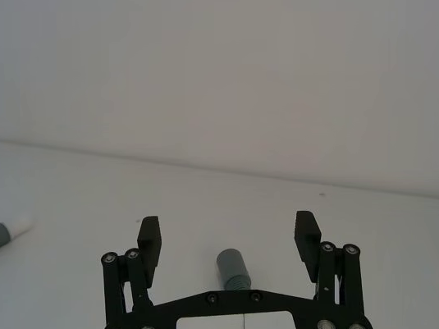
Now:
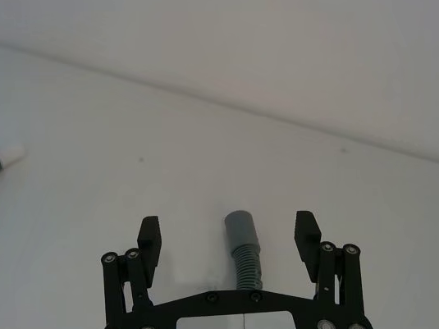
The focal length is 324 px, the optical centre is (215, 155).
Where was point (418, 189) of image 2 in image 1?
[393, 219]
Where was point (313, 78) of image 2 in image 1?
[283, 135]
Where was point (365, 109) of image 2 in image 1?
[333, 156]
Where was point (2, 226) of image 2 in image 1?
[10, 290]
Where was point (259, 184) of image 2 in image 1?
[247, 229]
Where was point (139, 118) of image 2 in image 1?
[133, 186]
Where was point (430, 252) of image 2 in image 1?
[414, 271]
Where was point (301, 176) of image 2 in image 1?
[284, 219]
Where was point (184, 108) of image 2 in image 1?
[173, 174]
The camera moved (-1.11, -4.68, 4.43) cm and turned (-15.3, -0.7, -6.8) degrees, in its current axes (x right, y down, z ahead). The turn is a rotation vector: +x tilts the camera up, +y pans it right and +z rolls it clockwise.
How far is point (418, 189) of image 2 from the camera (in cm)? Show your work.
Match in image 1: (393, 219)
Lens distortion: small
With the camera's turn undone = (393, 219) rotated by (15.3, 0.7, 6.8) degrees = (390, 152)
Disparity in y = 152 - 189 = -37 px
Pixels from centre = 152 - 155 = -3 px
Depth = (focal length * move down - pixels from centre * move ahead) / disparity = (324 * (-4.68) - (-3) * 4.43) / (-37) = (-1516.32 - (-13.29)) / (-37) = -1503.03 / (-37) = 40.6 cm
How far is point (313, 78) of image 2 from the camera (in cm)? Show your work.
Match in image 1: (283, 135)
Lens distortion: small
With the camera's turn undone = (283, 135) rotated by (15.3, 0.7, 6.8) degrees = (298, 54)
Disparity in y = 54 - 78 = -24 px
Pixels from centre = 54 - 155 = -101 px
Depth = (focal length * move down - pixels from centre * move ahead) / disparity = (324 * (-4.68) - (-101) * 4.43) / (-24) = (-1516.32 - (-447.43)) / (-24) = -1068.89 / (-24) = 44.5 cm
